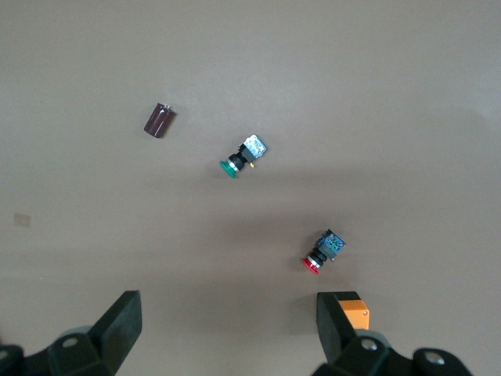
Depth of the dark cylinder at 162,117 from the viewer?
492mm
